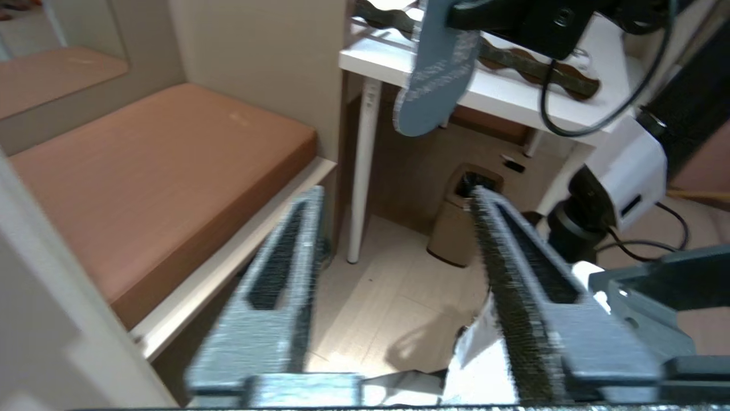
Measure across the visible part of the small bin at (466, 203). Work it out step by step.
Physical span ≈ 35.8 cm
Edge pixels: (444, 261), (481, 166)
Span in pixels = √((481 − 444)² + (261 − 166)²) = 102 px
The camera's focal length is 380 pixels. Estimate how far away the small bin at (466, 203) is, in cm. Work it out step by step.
Distance from the camera = focal length × physical span / span in pixels = 380 × 35.8 / 102 = 133.4 cm
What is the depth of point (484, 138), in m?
2.021
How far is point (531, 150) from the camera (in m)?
2.011
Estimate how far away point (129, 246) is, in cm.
61.5
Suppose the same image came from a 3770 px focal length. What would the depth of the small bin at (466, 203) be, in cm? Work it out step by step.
Distance from the camera = focal length × physical span / span in pixels = 3770 × 35.8 / 102 = 1323.2 cm
